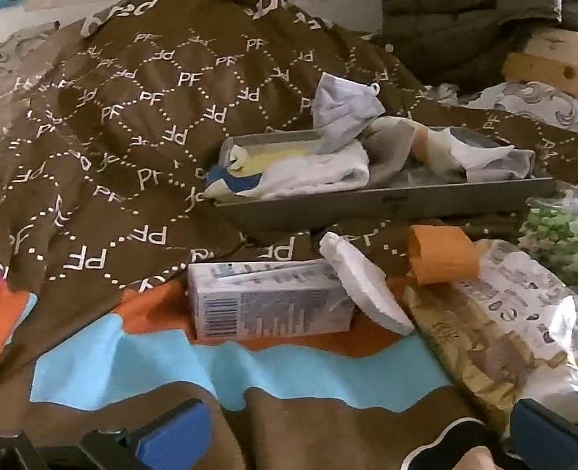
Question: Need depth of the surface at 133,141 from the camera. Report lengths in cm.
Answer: 55.2

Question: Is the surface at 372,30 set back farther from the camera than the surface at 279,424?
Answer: yes

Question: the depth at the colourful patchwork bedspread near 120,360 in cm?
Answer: 23.1

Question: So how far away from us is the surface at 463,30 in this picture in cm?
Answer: 84.6

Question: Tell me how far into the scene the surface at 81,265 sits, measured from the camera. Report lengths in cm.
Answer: 33.2

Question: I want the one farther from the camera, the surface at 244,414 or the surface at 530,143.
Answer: surface at 530,143

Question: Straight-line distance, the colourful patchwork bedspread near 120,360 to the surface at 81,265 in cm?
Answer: 13.0

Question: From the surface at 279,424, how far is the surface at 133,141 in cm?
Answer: 44.8

